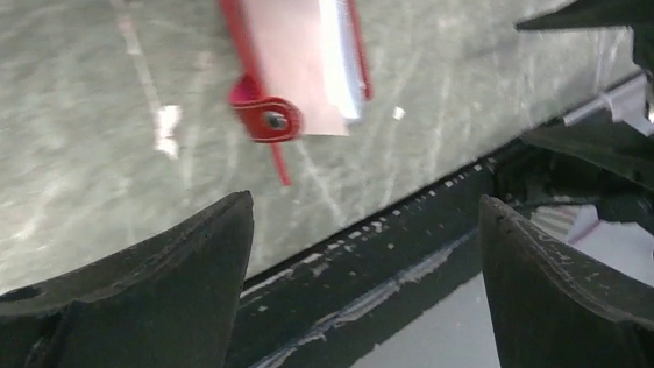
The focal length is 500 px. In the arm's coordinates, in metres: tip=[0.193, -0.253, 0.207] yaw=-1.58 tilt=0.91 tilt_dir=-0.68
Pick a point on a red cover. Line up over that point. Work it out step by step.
Red cover: at (271, 118)
Where the gripper would land: (170, 117)
Gap right in the picture ~ 0.054 m
Gap up in the picture ~ -0.003 m
Picture right, in the arm's axes = (cos(yaw), sin(yaw)) = (cos(-1.58), sin(-1.58)) = (-0.009, -1.000)
Picture up, in the arm's axes = (-sin(yaw), cos(yaw)) = (1.000, -0.009)
Move = gap right * picture right + gap up * picture up = 0.054 * (-0.009, -1.000) + (-0.003) * (1.000, -0.009) = (-0.003, -0.054) m
New position = tip + move = (0.193, -0.253) + (-0.003, -0.054) = (0.190, -0.307) m
Distance to move = sqrt((-0.003)**2 + (-0.054)**2) = 0.054 m
Lined up before moving (within 0.02 m)? 0.054 >= 0.02, so no
